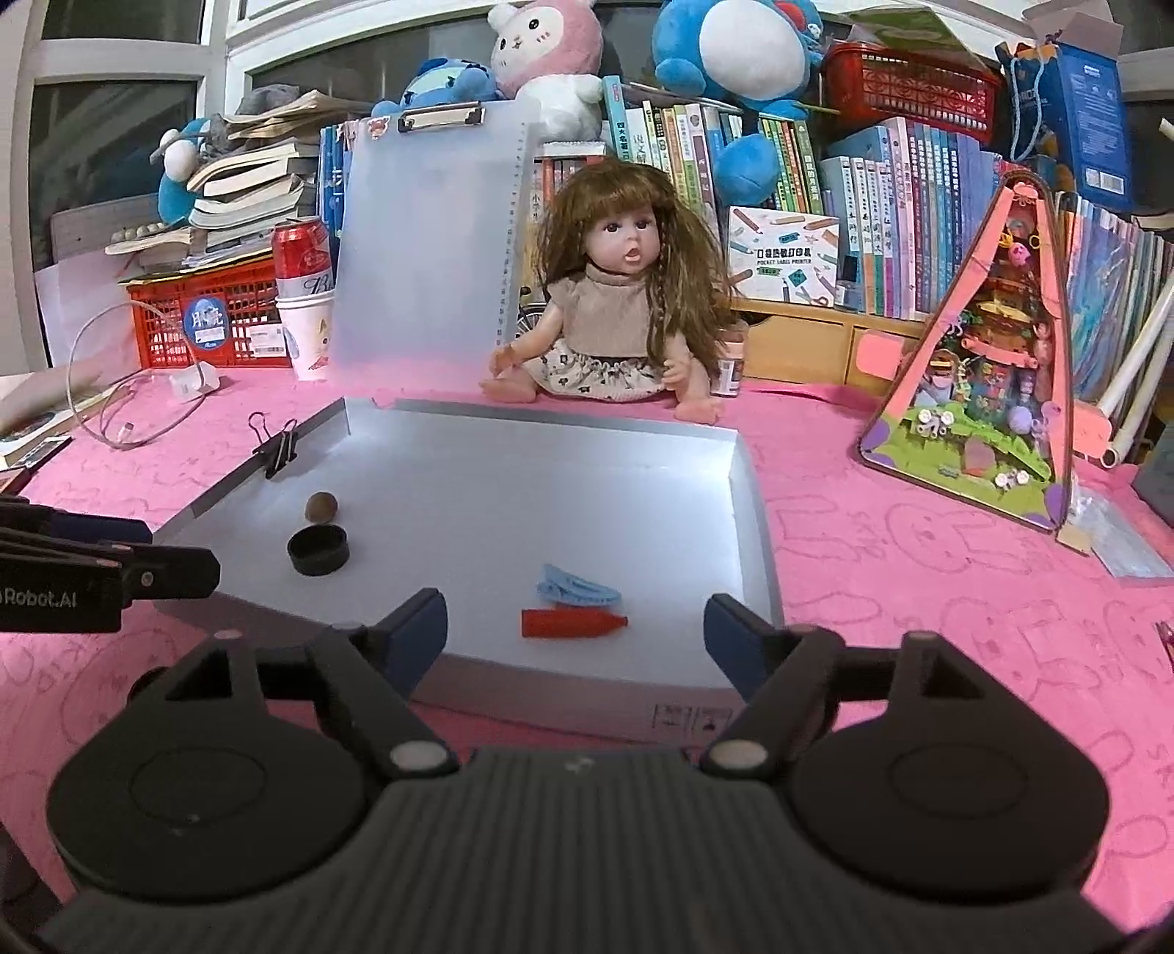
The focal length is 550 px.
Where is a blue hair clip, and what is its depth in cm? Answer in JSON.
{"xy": [578, 591], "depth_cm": 24.6}
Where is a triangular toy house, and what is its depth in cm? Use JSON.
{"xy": [991, 368], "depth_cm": 31.3}
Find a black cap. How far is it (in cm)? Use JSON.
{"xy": [318, 551], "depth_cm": 26.5}
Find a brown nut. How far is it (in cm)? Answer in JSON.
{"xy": [321, 507], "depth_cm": 29.5}
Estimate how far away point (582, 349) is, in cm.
51.2
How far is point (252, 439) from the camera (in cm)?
41.5
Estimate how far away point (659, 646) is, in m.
0.229
